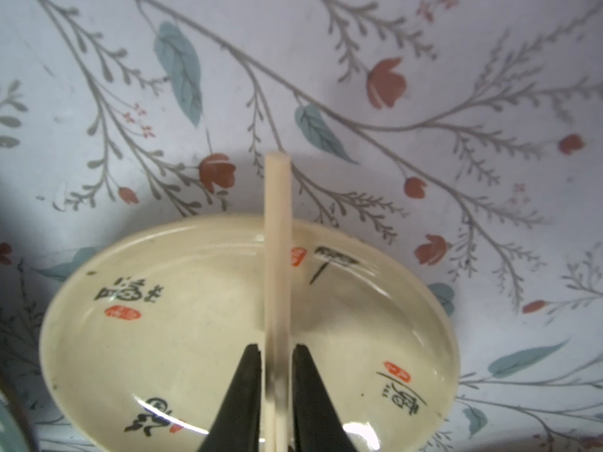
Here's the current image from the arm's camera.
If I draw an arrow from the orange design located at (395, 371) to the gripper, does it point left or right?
left
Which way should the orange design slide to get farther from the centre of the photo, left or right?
right
